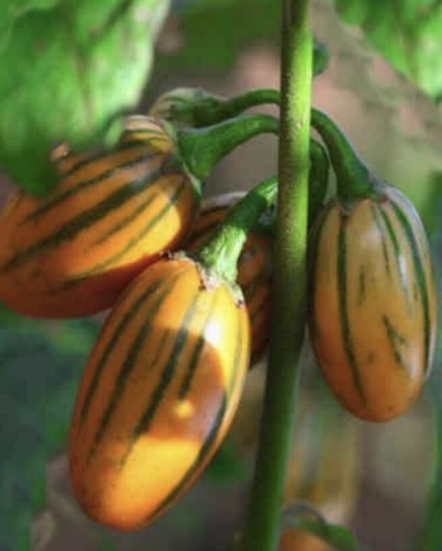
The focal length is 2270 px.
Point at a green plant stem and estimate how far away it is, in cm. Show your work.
Location: (237, 230)
Opposite edges: (212, 269), (272, 177)
Apparent size = √((272 - 212)² + (269 - 177)²) = 110 px
Physical size ≈ 2.5 cm
Distance = focal length · physical size / apparent size = 2270 · 2.5 / 110 = 51.6 cm
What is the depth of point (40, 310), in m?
0.507
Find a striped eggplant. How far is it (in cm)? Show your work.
Location: (163, 380)
Opposite edges: (104, 523), (266, 181)
Apparent size = √((266 - 104)² + (523 - 181)²) = 378 px
Physical size ≈ 8.1 cm
Distance = focal length · physical size / apparent size = 2270 · 8.1 / 378 = 48.6 cm
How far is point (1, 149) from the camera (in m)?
0.395
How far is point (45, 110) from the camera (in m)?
0.393
